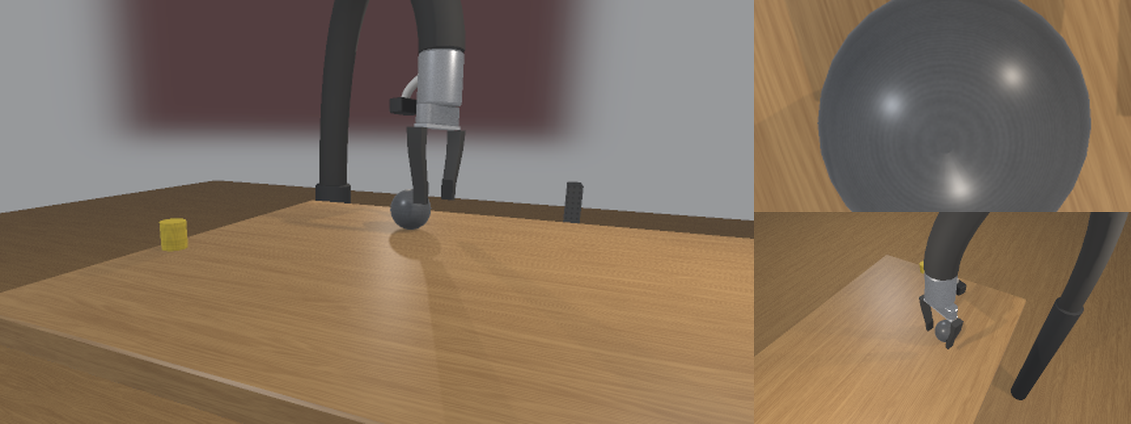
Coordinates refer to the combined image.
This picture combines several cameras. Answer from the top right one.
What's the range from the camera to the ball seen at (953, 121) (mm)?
118 mm
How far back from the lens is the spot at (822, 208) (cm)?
19.2 cm
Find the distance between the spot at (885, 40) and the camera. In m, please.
0.128 m
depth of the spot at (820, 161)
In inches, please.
7.5 in
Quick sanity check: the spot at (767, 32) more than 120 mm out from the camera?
yep
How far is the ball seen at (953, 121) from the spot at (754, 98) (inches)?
3.7 in
